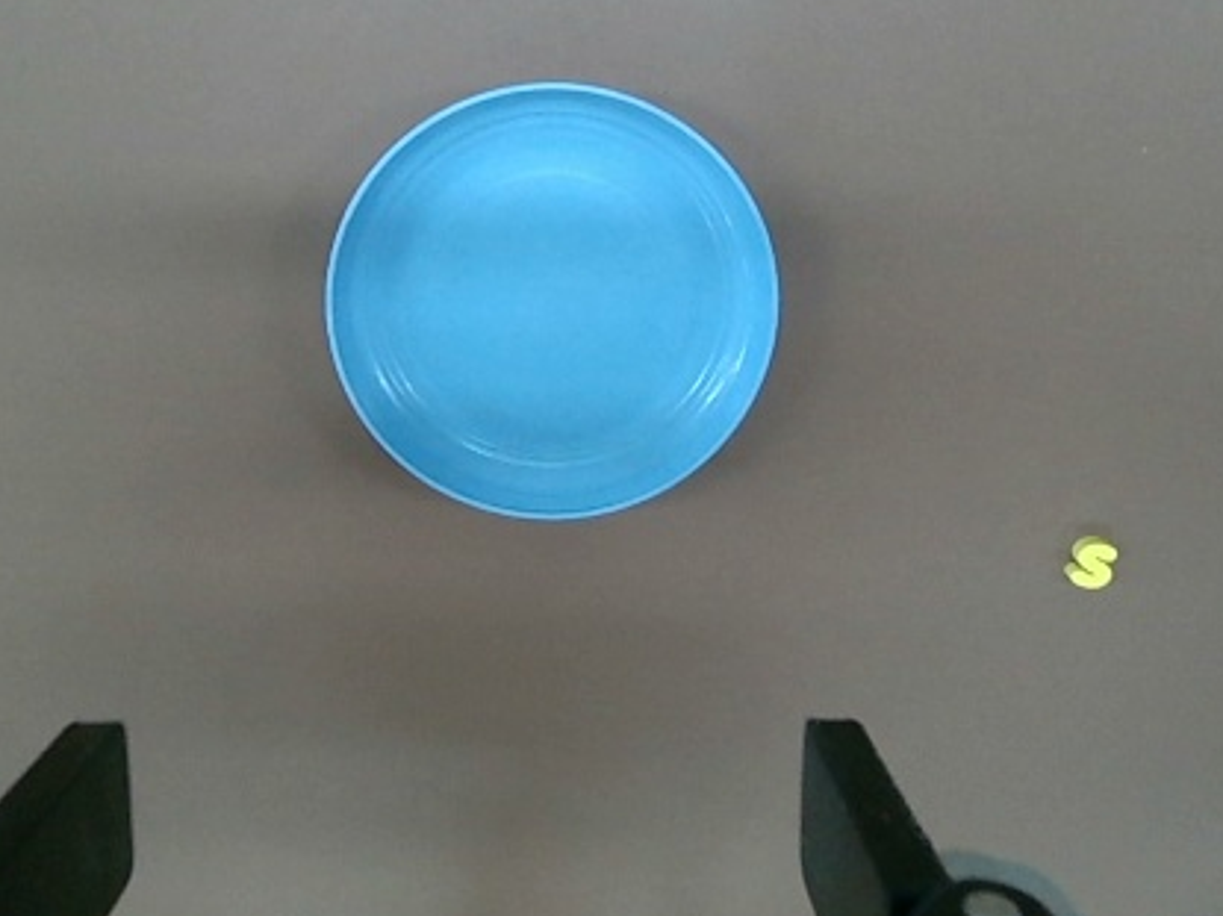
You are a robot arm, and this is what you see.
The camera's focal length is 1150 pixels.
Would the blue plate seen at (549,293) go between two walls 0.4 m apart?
yes
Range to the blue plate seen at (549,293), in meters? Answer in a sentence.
From the lens, the blue plate seen at (549,293) is about 0.516 m away.
